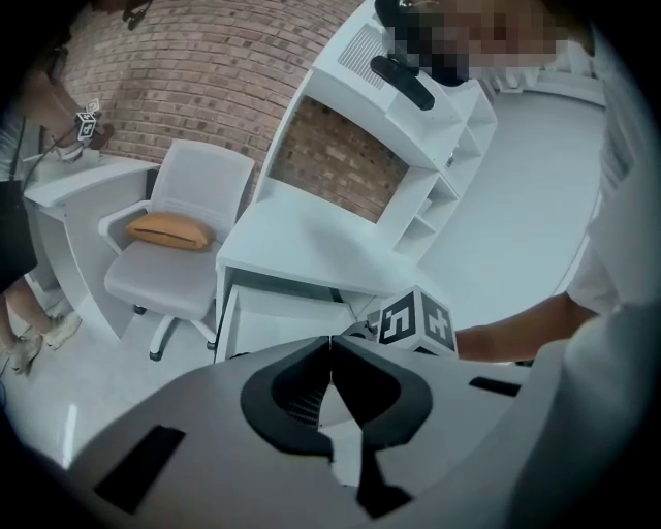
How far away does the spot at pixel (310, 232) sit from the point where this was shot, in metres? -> 0.495 metres
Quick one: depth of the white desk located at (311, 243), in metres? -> 0.437 metres
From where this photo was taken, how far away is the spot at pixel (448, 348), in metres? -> 0.116 metres
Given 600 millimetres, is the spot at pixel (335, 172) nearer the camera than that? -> no
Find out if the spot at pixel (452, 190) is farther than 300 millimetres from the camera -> yes
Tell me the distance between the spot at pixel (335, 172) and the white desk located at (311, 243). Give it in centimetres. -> 56.5 centimetres
